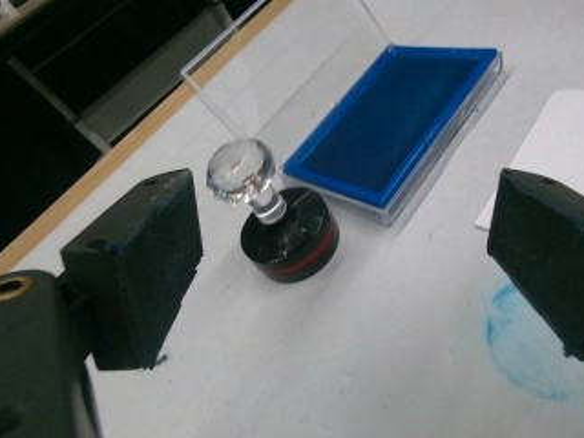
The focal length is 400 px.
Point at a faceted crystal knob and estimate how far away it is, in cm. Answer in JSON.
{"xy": [239, 170], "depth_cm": 18.1}
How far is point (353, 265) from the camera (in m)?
0.210
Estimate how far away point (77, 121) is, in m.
1.484
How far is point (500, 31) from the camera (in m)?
0.281
